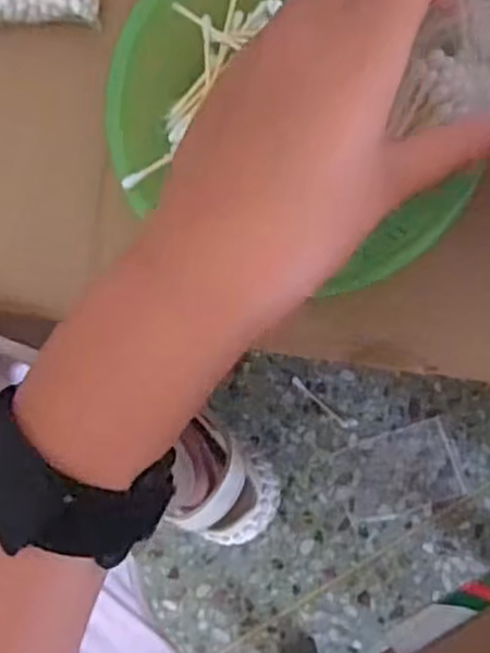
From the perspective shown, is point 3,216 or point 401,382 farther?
point 401,382

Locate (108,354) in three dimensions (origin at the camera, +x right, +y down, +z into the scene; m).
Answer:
(-0.039, 0.008, 0.225)

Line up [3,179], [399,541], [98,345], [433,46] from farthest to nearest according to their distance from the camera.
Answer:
[399,541]
[3,179]
[433,46]
[98,345]

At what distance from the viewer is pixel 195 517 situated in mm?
665

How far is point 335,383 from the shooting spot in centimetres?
79.6

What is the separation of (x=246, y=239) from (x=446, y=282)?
0.15 metres

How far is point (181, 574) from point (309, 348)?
20.58 inches

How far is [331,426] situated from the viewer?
0.79 m

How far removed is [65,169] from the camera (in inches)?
16.35

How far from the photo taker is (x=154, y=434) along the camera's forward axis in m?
0.23

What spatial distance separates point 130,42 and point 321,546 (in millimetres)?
583

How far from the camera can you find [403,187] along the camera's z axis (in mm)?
242

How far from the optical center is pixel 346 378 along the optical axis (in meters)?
0.79

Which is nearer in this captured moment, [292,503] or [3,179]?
[3,179]

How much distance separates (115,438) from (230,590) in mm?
622

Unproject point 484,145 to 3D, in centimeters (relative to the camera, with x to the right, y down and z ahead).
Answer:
(8.0, -6.1, 25.4)

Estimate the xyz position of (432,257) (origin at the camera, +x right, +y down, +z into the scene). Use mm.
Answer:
(85, -31, 347)

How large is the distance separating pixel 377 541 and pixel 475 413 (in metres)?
0.16

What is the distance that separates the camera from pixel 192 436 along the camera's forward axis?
693 millimetres

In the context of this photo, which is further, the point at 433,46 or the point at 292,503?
the point at 292,503

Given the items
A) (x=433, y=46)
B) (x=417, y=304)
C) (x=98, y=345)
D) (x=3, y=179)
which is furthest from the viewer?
(x=3, y=179)

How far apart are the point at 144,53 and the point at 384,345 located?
16.8cm

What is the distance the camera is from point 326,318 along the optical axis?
0.35 meters
